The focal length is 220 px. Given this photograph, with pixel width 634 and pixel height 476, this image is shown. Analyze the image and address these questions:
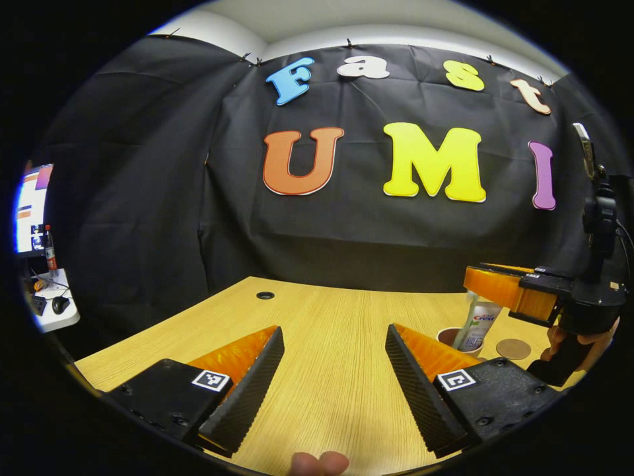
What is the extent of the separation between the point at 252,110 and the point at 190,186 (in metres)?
0.414

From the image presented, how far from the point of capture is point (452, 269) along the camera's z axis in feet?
1.757

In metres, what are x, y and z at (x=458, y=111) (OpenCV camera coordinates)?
(0.479, -0.520, 0.487)

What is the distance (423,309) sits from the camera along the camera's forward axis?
1.452 ft

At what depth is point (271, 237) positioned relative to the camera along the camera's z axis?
27.19 inches

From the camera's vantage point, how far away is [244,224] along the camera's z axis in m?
0.696

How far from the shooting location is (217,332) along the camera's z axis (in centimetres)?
33.1

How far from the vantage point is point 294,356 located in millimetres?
288

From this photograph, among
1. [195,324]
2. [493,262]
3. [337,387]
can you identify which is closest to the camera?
[337,387]

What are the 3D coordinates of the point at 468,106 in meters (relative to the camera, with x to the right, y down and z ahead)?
(0.529, -0.562, 0.469)

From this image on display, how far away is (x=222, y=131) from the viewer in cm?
65.7

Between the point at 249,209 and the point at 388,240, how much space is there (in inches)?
18.44

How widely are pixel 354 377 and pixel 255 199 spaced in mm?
653

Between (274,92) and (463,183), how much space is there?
2.763 ft

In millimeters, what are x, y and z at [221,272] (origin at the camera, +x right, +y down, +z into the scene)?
(-362, 141, 729)

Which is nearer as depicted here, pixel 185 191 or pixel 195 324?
pixel 195 324

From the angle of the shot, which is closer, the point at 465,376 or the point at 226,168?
the point at 465,376

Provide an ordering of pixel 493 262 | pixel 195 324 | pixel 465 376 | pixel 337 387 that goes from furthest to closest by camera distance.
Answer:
pixel 493 262
pixel 195 324
pixel 337 387
pixel 465 376

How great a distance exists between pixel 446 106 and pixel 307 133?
0.519 meters

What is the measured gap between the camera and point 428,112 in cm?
52.5

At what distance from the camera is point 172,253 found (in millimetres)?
586

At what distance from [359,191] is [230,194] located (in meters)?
0.435

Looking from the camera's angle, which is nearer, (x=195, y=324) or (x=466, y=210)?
(x=195, y=324)
